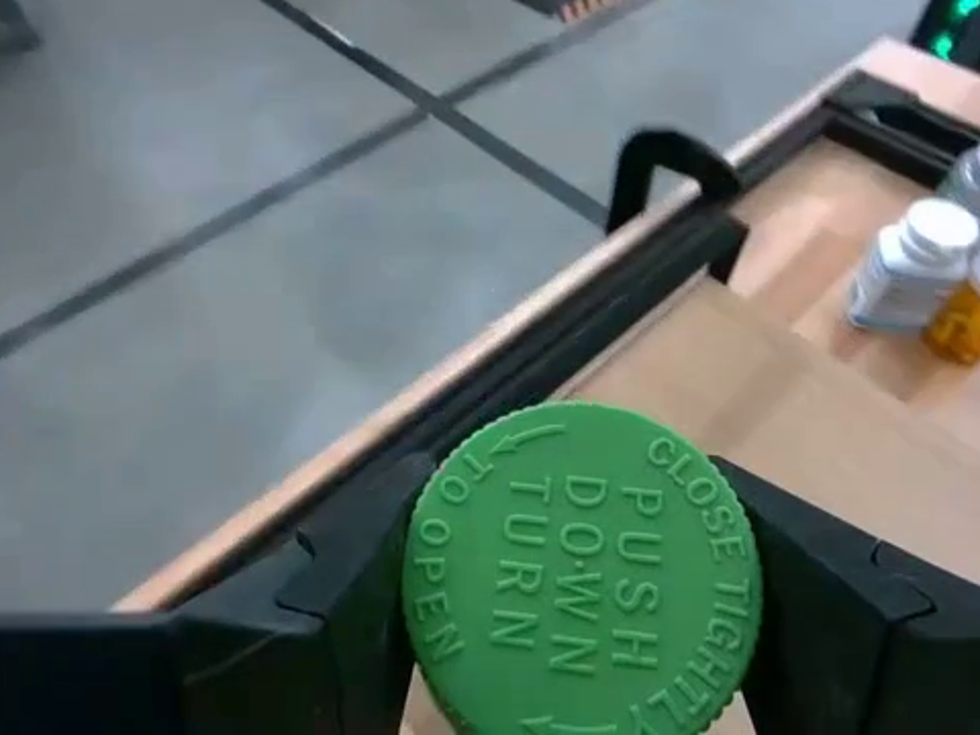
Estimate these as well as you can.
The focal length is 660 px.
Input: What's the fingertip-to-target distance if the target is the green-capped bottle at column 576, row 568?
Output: Approx. 3.4 cm
